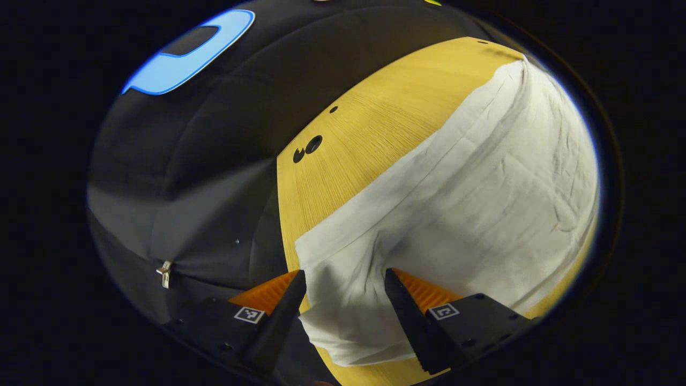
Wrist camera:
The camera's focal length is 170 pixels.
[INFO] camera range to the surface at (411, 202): 15 cm
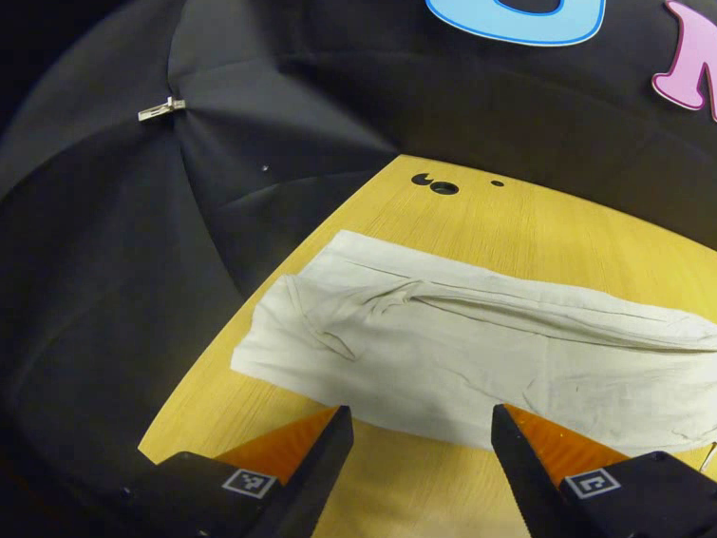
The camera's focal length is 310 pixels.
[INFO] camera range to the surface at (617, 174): 39 cm
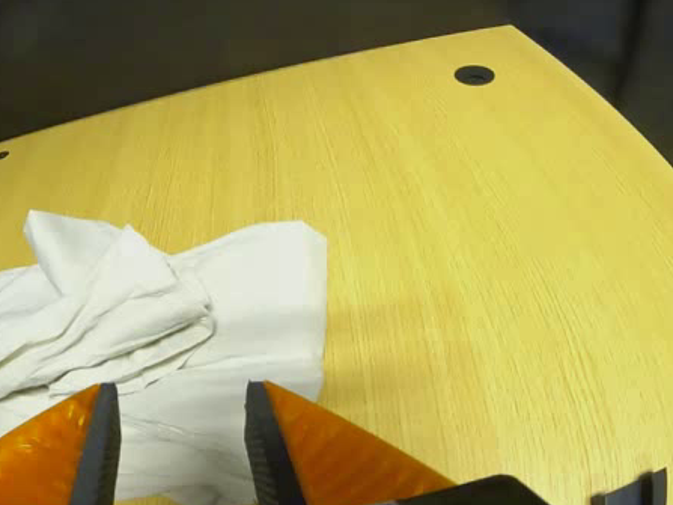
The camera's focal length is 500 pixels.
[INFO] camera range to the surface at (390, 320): 40 cm
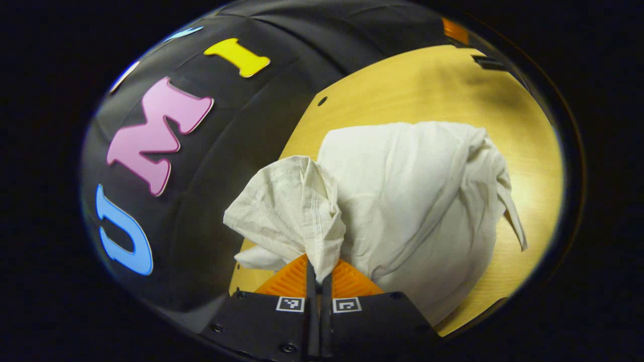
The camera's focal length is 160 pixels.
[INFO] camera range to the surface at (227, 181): 40 cm
